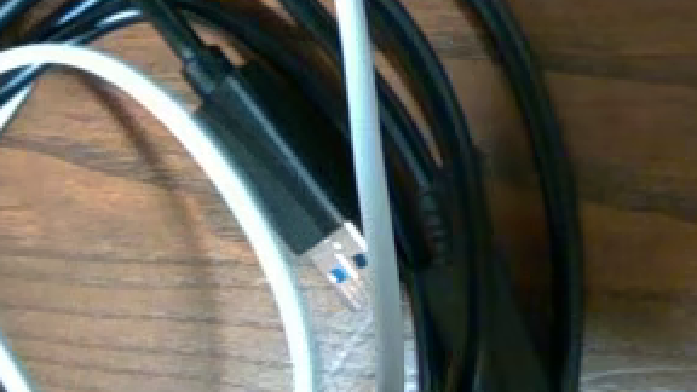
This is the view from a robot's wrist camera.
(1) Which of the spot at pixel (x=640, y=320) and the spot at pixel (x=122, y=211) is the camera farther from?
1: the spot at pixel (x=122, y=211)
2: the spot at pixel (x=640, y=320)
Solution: 1
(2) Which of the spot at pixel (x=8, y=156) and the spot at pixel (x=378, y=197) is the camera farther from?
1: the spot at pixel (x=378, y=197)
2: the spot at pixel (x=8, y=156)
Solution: 2
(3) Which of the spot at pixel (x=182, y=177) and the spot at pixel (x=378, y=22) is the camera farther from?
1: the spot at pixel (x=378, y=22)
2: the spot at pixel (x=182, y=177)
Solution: 2
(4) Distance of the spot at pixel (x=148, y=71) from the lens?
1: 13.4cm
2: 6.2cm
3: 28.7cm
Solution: 1
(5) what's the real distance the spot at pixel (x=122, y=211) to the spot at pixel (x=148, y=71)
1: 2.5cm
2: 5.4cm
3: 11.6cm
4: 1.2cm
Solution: 1
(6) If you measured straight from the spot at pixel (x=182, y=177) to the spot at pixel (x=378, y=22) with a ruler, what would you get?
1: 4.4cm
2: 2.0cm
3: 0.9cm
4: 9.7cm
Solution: 1
